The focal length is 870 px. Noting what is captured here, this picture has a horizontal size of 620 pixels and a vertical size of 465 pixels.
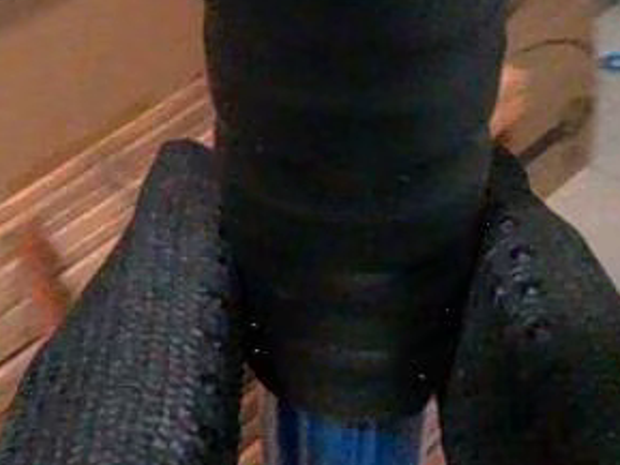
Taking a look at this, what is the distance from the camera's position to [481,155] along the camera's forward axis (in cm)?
7.2

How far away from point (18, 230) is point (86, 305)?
64.1cm

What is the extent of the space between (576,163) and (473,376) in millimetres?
1235

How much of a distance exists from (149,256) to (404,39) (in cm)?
3.1

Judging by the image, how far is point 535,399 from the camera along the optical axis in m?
0.07

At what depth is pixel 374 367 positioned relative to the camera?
0.274 ft

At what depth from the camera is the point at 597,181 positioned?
1.24 meters

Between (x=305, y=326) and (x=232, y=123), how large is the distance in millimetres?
21

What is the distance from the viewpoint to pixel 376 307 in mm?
78

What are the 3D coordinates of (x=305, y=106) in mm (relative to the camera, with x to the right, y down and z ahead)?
(0, -10, 65)

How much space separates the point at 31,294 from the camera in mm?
598

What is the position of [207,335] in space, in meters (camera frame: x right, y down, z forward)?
(-0.008, 0.008, 0.071)

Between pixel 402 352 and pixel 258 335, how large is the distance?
0.045 ft

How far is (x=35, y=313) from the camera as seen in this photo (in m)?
0.62

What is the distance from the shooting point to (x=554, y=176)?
1.23m

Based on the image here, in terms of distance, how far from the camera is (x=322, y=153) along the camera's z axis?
2.64 inches

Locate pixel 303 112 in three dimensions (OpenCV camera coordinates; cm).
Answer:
(-0.1, -0.9, 6.6)

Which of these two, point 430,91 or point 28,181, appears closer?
point 430,91
